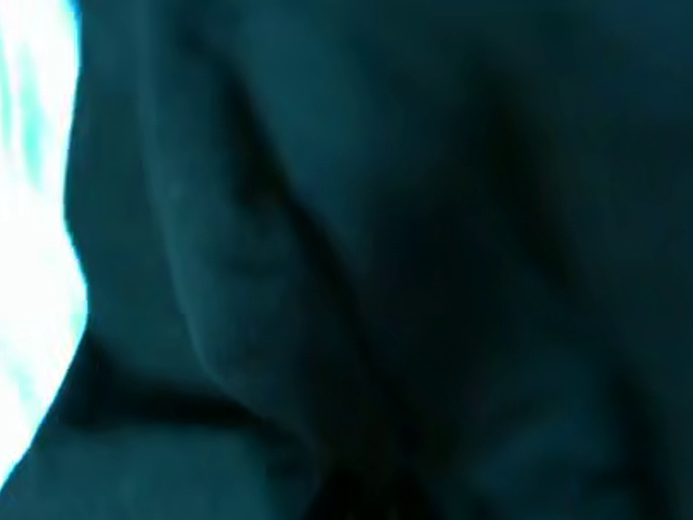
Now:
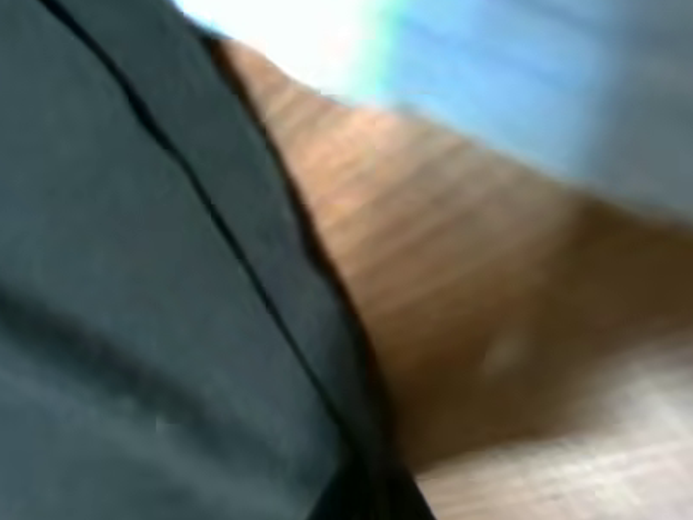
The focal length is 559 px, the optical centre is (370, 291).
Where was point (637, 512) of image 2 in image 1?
out of view
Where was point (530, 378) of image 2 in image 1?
out of view
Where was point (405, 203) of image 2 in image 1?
out of view
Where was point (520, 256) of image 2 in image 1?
out of view
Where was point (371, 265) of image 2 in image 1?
out of view
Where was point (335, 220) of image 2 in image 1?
out of view
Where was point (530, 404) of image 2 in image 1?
out of view
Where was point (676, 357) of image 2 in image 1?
out of view
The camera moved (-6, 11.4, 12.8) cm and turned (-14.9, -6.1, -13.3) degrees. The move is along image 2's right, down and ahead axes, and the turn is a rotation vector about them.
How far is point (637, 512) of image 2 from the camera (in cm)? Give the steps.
In image 1: out of view, so can't triangulate
Estimated depth ≈ 9.0 cm
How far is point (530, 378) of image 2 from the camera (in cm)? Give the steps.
In image 1: out of view, so can't triangulate
Estimated depth ≈ 8.5 cm
